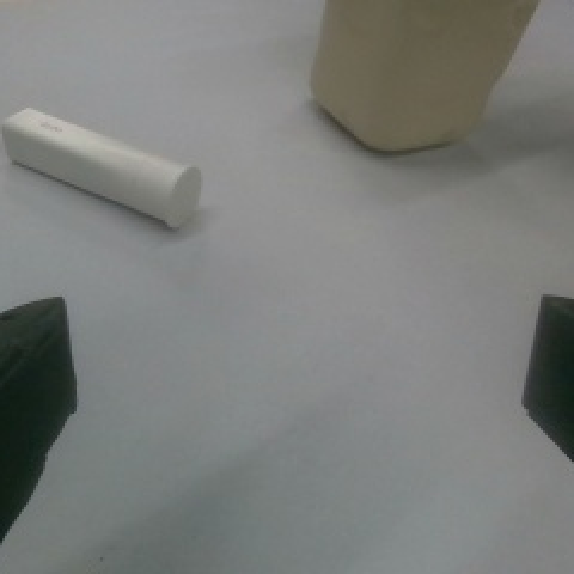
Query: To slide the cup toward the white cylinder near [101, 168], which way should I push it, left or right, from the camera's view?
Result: left
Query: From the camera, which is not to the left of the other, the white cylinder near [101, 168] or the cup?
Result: the cup
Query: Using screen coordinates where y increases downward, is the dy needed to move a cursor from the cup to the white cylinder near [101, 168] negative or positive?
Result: positive
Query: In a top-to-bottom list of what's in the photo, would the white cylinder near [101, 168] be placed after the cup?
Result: yes
